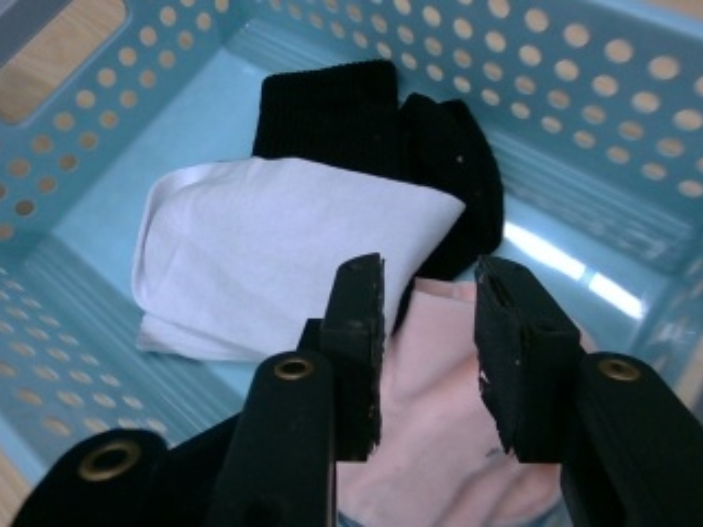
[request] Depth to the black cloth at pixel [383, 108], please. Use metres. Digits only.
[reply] 0.22
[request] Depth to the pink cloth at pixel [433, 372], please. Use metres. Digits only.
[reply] 0.17
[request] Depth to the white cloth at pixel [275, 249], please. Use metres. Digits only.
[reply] 0.19
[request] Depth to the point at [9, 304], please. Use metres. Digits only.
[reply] 0.21
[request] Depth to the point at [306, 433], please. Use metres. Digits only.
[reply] 0.06
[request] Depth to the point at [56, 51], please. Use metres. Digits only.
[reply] 0.33
